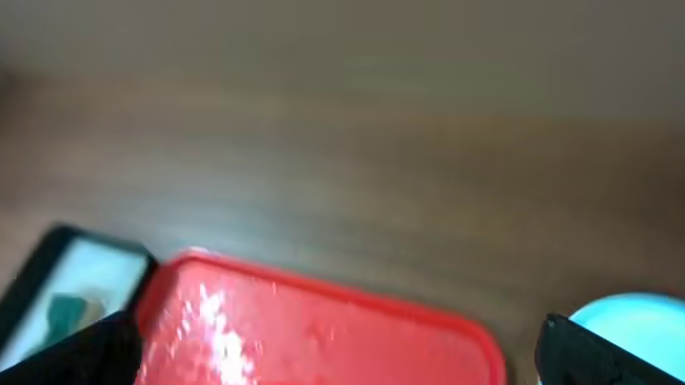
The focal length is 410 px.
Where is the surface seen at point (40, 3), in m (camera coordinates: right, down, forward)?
(-0.469, -0.293, 0.621)

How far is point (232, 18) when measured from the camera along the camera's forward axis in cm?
52.5

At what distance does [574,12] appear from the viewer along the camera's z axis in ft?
1.250

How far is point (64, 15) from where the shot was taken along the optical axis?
63.3 cm

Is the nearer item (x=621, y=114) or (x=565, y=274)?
(x=565, y=274)

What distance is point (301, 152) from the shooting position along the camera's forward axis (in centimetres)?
56.9

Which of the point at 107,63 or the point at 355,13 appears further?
the point at 107,63

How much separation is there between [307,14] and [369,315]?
350 mm

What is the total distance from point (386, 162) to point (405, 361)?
0.779 feet

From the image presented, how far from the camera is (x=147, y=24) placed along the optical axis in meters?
0.589

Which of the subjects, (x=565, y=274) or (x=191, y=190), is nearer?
(x=565, y=274)

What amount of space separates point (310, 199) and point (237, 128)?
0.592 feet

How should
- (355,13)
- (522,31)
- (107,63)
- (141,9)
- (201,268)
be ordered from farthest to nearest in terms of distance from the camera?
(107,63)
(141,9)
(201,268)
(355,13)
(522,31)

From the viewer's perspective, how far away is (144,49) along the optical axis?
649 mm

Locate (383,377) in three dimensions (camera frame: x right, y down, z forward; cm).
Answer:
(4.0, 18.1, 40.8)

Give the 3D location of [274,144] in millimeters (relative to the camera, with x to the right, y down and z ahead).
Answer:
(-97, -68, 586)

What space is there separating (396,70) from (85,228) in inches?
19.14

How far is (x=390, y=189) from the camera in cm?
51.1

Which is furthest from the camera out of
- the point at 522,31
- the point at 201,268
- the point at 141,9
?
the point at 141,9

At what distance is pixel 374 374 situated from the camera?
1.347 feet

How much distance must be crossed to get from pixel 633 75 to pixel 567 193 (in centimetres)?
13.7

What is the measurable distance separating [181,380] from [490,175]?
41.7cm

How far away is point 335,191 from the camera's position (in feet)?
1.726
